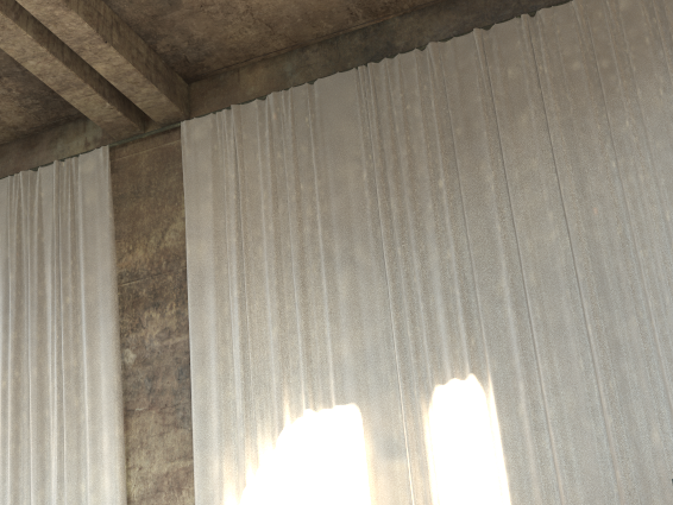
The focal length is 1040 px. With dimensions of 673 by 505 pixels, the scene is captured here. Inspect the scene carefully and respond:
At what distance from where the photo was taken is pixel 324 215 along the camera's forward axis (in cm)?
1251

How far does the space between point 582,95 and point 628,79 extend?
535mm

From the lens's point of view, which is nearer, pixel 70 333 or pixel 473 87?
pixel 473 87

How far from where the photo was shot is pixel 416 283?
11.7 metres

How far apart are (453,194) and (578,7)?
2606 mm

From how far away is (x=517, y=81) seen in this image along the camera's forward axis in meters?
12.2

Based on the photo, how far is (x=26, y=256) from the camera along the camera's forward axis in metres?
14.1

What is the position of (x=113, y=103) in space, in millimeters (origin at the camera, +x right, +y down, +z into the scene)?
(-2823, -1875, 13729)

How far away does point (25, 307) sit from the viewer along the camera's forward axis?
545 inches

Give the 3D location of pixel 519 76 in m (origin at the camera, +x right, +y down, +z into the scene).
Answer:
(2.12, -2.03, 12.17)

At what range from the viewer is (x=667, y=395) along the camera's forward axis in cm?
1016

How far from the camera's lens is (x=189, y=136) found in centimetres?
1375

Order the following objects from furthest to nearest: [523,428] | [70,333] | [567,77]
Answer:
1. [70,333]
2. [567,77]
3. [523,428]

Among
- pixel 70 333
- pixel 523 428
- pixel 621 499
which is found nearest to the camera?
pixel 621 499

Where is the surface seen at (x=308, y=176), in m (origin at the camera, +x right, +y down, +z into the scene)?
(-0.33, -0.91, 12.82)

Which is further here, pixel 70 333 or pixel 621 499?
pixel 70 333

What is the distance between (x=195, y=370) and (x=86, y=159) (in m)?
3.62

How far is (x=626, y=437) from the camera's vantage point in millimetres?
10178

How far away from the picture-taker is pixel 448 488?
10643mm

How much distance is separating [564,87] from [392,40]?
244 cm

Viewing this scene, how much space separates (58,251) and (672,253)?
7.79 m

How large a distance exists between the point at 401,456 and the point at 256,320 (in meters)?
2.51

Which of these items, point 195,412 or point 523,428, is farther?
point 195,412
